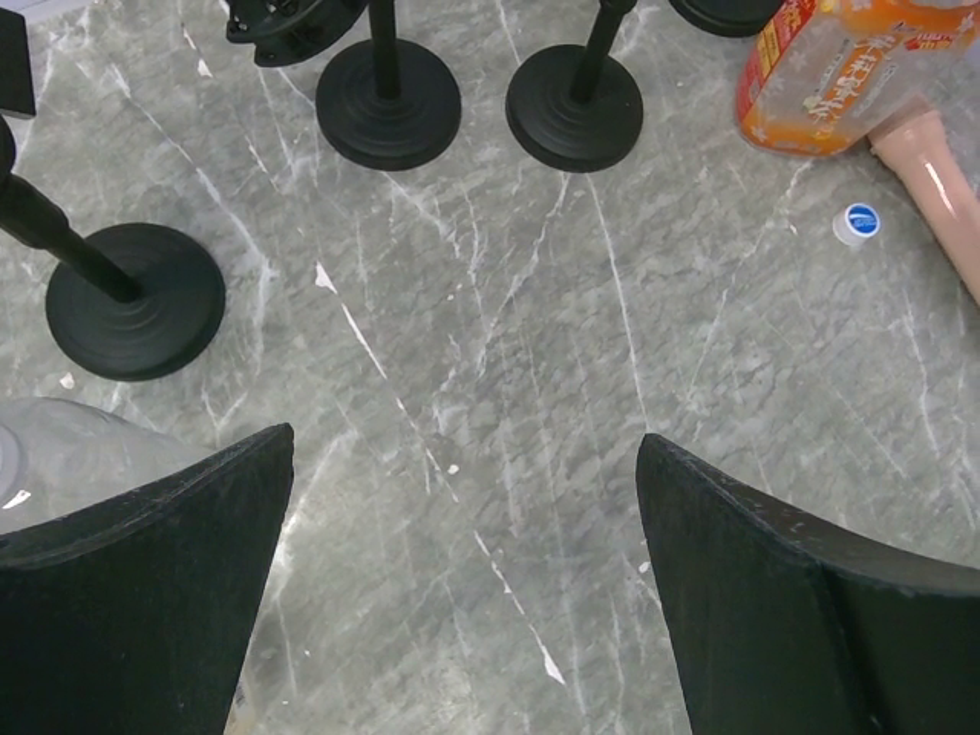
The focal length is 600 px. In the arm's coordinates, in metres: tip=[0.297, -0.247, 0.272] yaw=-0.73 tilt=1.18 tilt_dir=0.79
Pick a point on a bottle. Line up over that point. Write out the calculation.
Bottle: pixel (835, 65)
Going straight down, the gripper lands at: (430, 510)
Gap right in the image ≈ 0.258 m
Gap up in the image ≈ 0.292 m
Image right, in the arm's axes = (cos(yaw), sin(yaw)) = (cos(-0.73), sin(-0.73)) = (0.745, -0.667)
Image up, in the arm's axes = (-sin(yaw), cos(yaw)) = (0.667, 0.745)
Move = gap right × image right + gap up × image up = 0.258 × (0.745, -0.667) + 0.292 × (0.667, 0.745) = (0.387, 0.045) m
New position = tip + move = (0.297, -0.247) + (0.387, 0.045) = (0.684, -0.202) m
Length of the move = √(0.387² + 0.045²) = 0.390 m
Lined up to begin with (within 0.02 m)? 0.390 ≥ 0.02, so no
